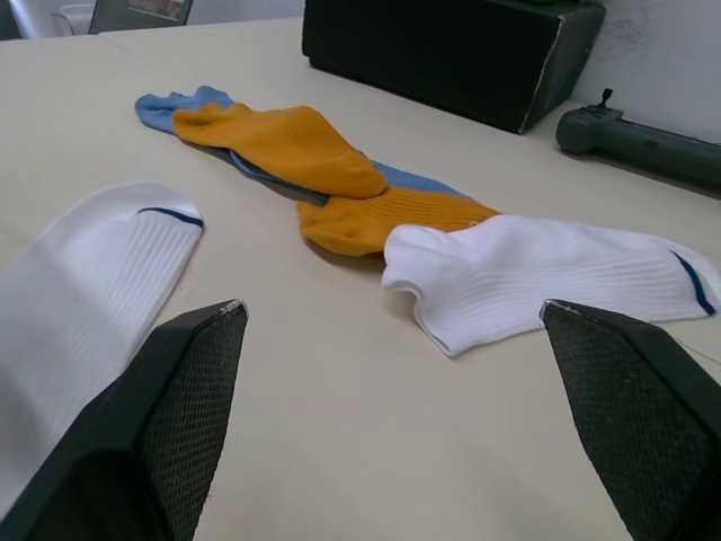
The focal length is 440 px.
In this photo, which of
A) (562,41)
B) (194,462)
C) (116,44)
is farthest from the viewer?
(116,44)

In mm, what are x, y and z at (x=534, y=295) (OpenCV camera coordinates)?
(100, 15, 251)

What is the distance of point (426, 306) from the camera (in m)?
0.224

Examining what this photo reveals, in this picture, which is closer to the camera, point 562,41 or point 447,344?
point 447,344

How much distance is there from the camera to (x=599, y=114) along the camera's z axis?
0.423 m

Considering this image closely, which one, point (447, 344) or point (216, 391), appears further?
point (447, 344)

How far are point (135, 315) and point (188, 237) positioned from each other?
66mm

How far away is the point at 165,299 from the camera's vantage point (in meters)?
0.219

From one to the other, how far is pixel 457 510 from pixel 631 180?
37.5 centimetres

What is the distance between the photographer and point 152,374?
0.064 m

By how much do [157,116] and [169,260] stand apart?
0.687ft

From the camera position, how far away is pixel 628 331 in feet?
0.245

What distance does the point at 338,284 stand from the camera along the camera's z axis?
24.3cm

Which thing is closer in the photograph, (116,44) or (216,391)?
(216,391)

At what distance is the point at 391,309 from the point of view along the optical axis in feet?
0.762

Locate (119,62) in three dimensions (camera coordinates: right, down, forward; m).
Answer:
(-0.281, -0.243, 0.512)

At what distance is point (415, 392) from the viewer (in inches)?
7.61

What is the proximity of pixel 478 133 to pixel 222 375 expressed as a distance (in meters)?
0.429

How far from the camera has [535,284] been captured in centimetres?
25.6

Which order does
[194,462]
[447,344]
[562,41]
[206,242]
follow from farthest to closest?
[562,41]
[206,242]
[447,344]
[194,462]

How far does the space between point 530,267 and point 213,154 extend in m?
0.252

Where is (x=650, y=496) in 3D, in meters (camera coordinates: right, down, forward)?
(0.044, 0.034, 0.067)

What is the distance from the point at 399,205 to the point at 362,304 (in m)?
0.086
